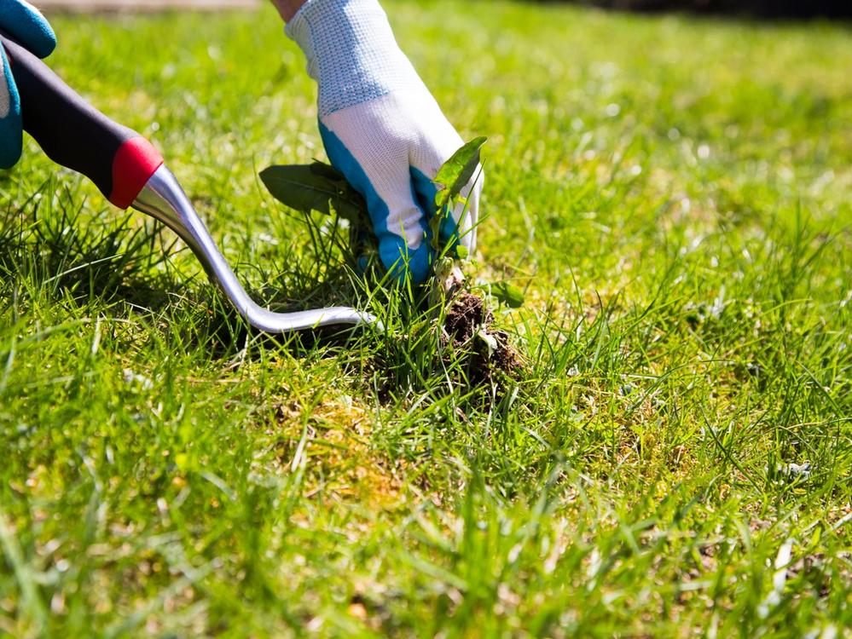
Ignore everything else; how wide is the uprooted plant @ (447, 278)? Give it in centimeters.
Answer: 12.7 centimeters
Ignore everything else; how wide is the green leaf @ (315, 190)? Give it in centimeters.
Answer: 3.9 centimeters
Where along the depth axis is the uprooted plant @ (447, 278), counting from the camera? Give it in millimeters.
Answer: 956 millimeters
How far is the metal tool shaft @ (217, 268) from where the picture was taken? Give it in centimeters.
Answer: 91.4 centimeters
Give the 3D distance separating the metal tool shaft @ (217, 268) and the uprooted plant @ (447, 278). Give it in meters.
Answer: 0.164 meters
